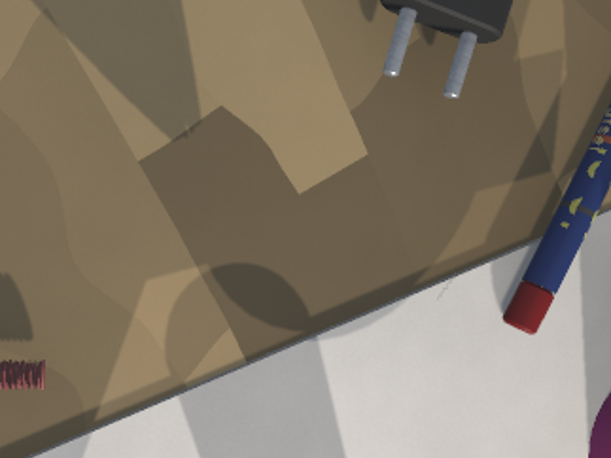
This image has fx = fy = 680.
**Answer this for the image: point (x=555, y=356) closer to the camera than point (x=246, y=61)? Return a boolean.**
false

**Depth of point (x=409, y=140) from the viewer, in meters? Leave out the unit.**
0.199

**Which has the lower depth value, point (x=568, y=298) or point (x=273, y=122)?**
point (x=273, y=122)

